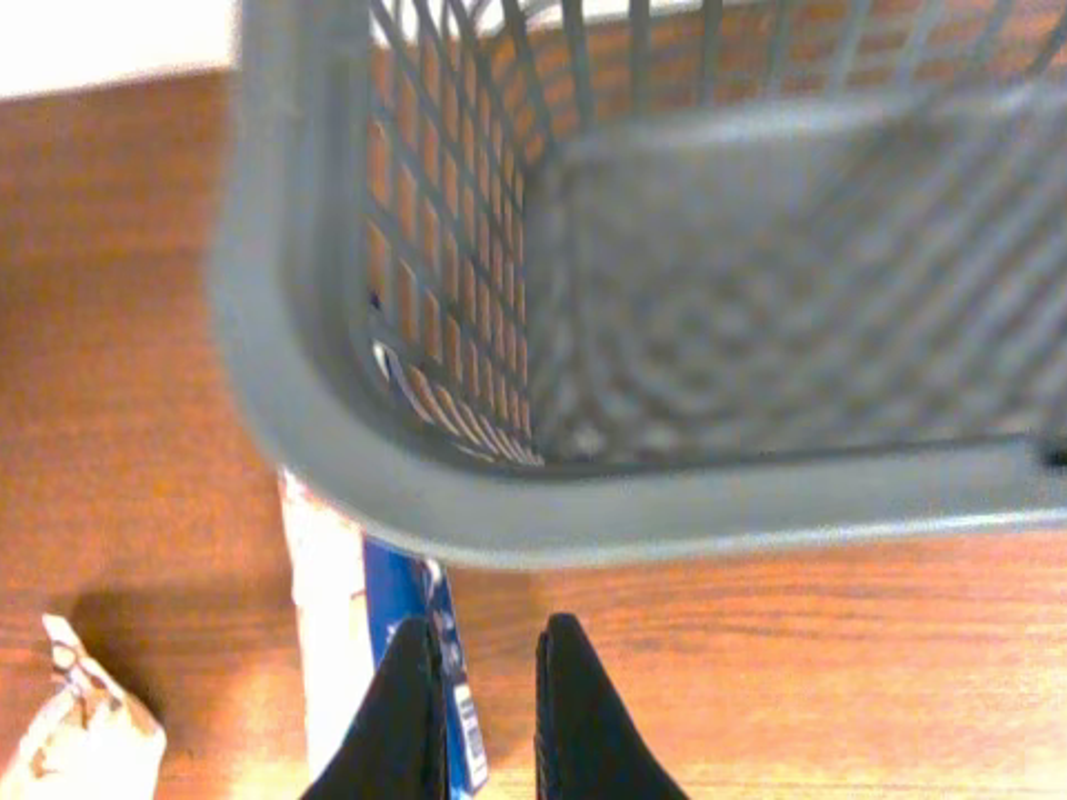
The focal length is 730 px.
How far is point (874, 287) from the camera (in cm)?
38.7
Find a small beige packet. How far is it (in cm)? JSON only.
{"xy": [94, 741], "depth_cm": 35.3}
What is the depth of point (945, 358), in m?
0.372
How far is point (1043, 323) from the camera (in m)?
0.371
